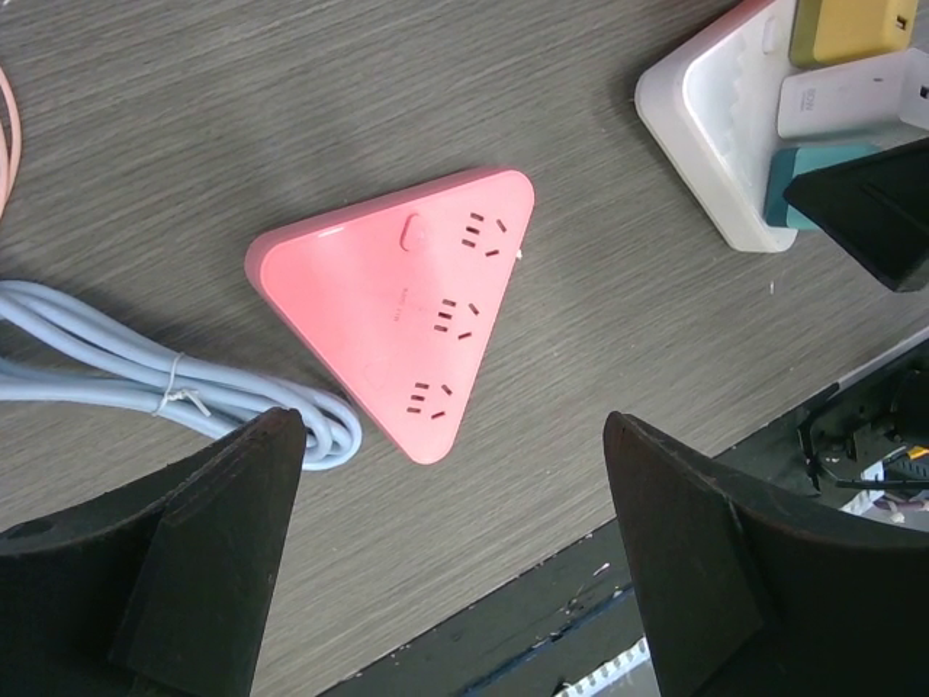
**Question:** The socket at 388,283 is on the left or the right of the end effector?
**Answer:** left

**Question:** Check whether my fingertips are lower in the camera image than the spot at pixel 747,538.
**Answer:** no

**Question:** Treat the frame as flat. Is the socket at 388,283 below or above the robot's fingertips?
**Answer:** above

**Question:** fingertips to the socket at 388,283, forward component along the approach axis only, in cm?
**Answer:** approximately 10.2 cm

